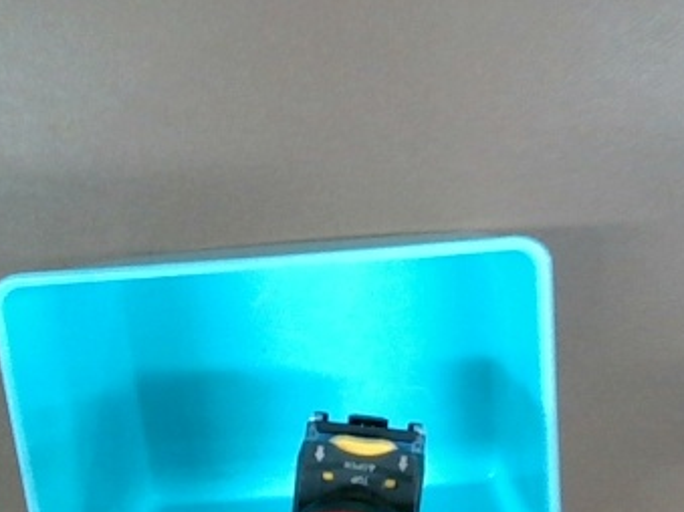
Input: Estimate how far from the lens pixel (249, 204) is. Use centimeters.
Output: 27.1 cm
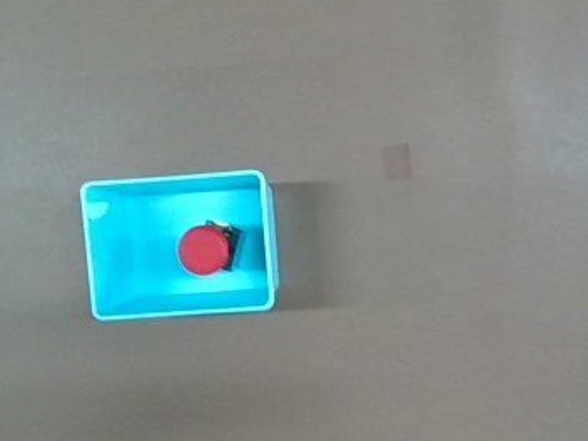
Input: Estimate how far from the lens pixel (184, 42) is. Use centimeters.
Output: 58.0 cm
